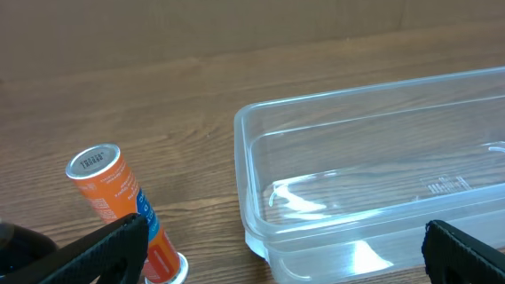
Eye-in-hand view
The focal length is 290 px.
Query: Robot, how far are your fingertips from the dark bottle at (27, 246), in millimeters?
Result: 201
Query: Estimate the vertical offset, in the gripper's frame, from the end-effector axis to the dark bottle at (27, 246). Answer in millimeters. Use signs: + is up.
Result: -82
